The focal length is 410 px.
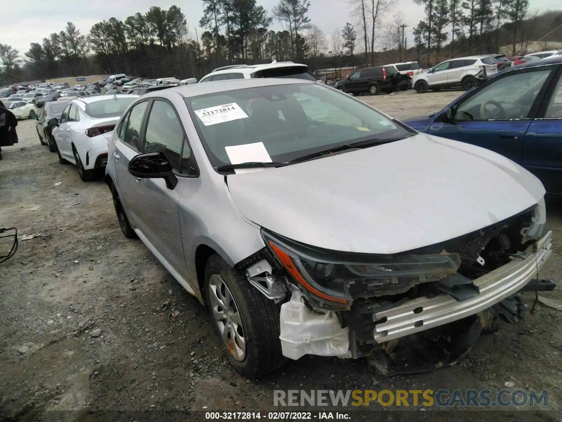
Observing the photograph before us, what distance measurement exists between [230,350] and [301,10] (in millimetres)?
61619

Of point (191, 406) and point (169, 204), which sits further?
point (169, 204)

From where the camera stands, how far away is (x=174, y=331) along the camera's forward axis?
3031mm

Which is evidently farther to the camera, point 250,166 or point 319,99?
point 319,99

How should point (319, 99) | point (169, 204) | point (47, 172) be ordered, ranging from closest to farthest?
point (169, 204), point (319, 99), point (47, 172)

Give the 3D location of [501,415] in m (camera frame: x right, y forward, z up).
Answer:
(1.13, 2.07, -1.05)

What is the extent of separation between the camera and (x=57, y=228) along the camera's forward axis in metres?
5.65

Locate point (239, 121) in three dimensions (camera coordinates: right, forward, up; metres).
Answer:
(-0.29, 2.88, 0.64)

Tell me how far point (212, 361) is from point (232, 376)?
222 millimetres

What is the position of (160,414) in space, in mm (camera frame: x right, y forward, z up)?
(-680, 2283, -1147)

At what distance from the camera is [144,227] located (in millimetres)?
3809

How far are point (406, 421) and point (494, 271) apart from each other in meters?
0.89

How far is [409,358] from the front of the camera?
219 cm

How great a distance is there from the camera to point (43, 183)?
864 centimetres

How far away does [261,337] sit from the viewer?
215 centimetres

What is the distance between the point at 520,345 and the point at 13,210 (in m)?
7.34

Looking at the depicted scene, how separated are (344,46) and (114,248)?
180ft

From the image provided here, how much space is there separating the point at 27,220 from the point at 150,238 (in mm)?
3641

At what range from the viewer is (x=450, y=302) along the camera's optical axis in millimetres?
1909

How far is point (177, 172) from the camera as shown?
2771 millimetres

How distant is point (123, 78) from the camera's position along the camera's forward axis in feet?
224

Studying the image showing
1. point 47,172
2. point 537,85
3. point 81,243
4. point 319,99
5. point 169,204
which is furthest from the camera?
point 47,172

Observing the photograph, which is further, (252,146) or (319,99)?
(319,99)
